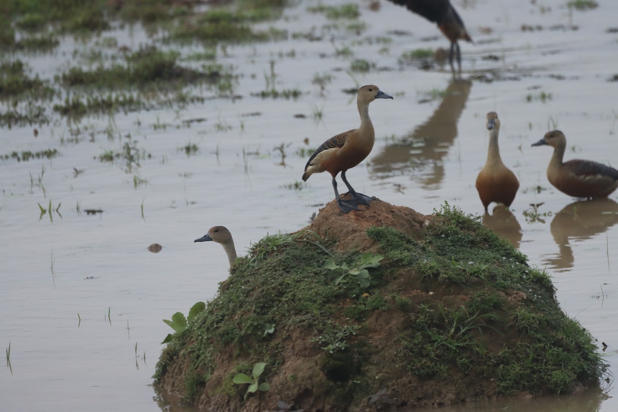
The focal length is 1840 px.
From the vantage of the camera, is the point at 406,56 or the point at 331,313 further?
the point at 406,56

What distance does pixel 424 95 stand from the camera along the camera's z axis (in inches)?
1206

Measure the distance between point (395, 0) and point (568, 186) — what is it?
60.9 feet

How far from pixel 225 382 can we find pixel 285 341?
0.40 meters

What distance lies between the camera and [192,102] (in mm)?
30141

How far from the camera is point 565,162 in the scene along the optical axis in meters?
18.6

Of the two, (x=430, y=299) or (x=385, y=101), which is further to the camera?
(x=385, y=101)

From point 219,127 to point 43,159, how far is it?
3457 millimetres

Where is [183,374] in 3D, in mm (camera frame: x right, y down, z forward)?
(-737, 984, 10781)

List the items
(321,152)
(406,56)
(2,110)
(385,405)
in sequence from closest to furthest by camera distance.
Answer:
1. (385,405)
2. (321,152)
3. (2,110)
4. (406,56)

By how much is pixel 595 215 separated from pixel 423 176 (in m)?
3.02

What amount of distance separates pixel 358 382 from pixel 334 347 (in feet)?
0.78

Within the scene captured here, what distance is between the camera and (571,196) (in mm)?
19187

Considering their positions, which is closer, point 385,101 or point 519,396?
point 519,396

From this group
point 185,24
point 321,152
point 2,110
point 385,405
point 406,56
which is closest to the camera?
point 385,405

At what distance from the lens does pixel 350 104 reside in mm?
28766

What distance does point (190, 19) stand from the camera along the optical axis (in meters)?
49.0

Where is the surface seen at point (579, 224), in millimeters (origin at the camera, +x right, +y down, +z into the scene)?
(2533, 171, 17281)

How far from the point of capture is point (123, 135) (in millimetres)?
26000

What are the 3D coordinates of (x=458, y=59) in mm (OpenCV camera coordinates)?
(2793, -2735, 34406)

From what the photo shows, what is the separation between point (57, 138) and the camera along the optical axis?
26031mm

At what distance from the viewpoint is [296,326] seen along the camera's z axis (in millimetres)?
10195

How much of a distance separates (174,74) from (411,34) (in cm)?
1327
